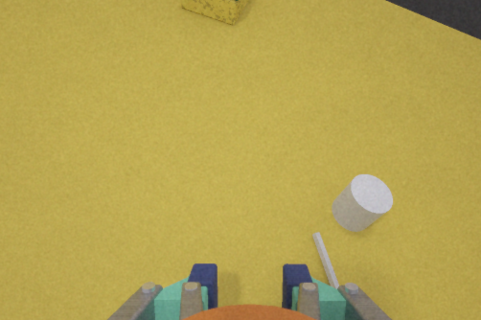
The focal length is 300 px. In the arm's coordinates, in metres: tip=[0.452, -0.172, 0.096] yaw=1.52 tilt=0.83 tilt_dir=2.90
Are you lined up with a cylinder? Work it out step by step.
Cylinder: at (361, 202)
Where the gripper would land if it went straight down: (235, 305)
Gap right in the image ≈ 0.068 m
Gap up in the image ≈ 0.053 m
Image right, in the arm's axes = (cos(yaw), sin(yaw)) = (cos(1.52), sin(1.52)) = (0.051, 0.999)
Image up, in the arm's axes = (-sin(yaw), cos(yaw)) = (-0.999, 0.051)
Move = gap right · image right + gap up · image up = 0.068 · (0.051, 0.999) + 0.053 · (-0.999, 0.051) = (-0.049, 0.071) m
Goal = tip + move = (0.452, -0.172) + (-0.049, 0.071) = (0.403, -0.101) m
Length of the move = √((-0.049)² + 0.071²) = 0.086 m
Lined up (within 0.02 m)? 0.086 ≥ 0.02, so no
